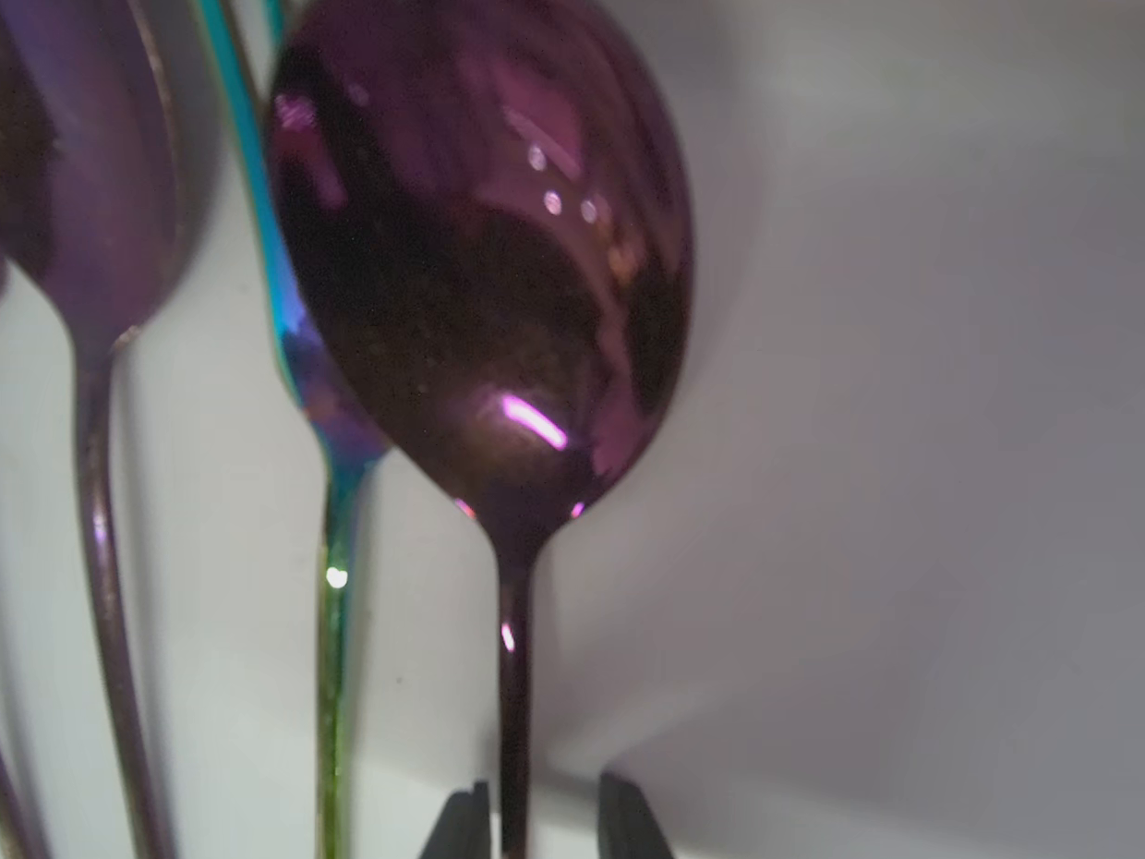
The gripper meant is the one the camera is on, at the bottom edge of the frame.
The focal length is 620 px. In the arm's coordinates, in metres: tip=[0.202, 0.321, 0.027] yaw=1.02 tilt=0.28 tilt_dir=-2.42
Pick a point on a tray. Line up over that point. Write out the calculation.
Tray: at (960, 617)
Where the gripper would land: (516, 820)
Error right in the image ≈ 0.050 m
Error up in the image ≈ 0.043 m
Image right, in the arm's axes = (cos(yaw), sin(yaw)) = (cos(1.02), sin(1.02)) = (0.523, 0.852)
Image up, in the arm's axes = (-sin(yaw), cos(yaw)) = (-0.852, 0.523)
Move = error right × image right + error up × image up = 0.050 × (0.523, 0.852) + 0.043 × (-0.852, 0.523) = (-0.010, 0.065) m
New position = tip + move = (0.202, 0.321) + (-0.010, 0.065) = (0.192, 0.386) m
Length of the move = √((-0.010)² + 0.065²) = 0.066 m
Lined up to begin with (within 0.02 m)? 0.066 ≥ 0.02, so no
